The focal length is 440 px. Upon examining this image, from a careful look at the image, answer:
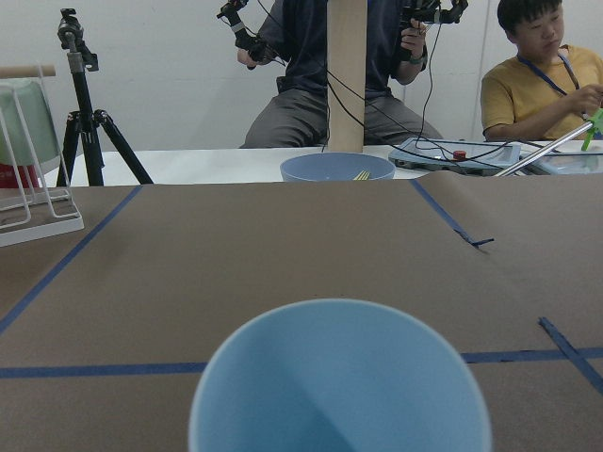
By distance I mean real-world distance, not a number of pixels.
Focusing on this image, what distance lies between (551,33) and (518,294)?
1.515 metres

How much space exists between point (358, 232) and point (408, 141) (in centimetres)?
81.9

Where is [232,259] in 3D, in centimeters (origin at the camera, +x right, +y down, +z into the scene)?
(-6.7, 3.0, 42.1)

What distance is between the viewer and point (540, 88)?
158.9cm

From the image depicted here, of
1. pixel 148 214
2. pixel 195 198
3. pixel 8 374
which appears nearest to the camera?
pixel 8 374

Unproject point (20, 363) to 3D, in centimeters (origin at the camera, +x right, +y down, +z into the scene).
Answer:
(-18.4, 8.9, 28.6)

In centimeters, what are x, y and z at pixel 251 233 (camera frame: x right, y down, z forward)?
(-5.5, 0.5, 47.7)

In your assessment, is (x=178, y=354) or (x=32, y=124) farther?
(x=32, y=124)

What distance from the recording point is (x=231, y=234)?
0.475 m

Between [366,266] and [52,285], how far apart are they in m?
0.277

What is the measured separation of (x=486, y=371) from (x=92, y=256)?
363 millimetres

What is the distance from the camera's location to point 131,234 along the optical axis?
478mm

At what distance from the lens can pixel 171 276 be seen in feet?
1.283

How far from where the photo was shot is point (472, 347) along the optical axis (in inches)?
11.69

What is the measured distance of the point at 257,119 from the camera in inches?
55.02

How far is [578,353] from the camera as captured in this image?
28.9cm

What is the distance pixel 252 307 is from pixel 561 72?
171.6cm

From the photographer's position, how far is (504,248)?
436 millimetres

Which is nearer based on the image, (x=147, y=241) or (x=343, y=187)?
(x=147, y=241)

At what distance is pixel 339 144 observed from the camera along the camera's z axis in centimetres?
122.8

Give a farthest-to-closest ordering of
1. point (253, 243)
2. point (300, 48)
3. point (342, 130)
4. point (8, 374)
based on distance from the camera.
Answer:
1. point (300, 48)
2. point (342, 130)
3. point (253, 243)
4. point (8, 374)

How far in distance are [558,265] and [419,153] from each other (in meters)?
0.731

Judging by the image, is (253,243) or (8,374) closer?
(8,374)
